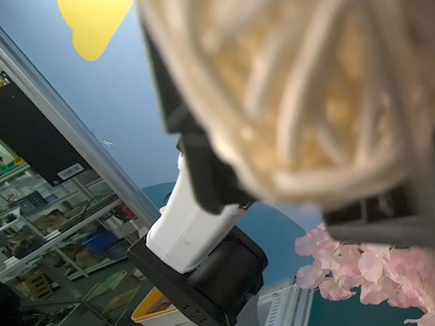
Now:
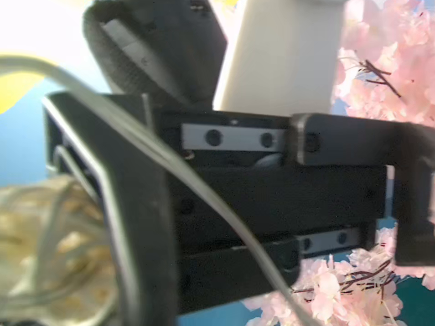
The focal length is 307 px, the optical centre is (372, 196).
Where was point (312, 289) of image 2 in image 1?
[361, 242]
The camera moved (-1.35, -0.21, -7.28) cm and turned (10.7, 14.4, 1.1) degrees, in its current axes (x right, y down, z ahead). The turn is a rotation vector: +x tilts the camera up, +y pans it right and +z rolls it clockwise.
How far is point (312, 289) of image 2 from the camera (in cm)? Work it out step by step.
Same point in image 1: (361, 242)
Lens distortion: small, but non-square pixels can throw off triangulation
Estimated depth ≈ 34.4 cm
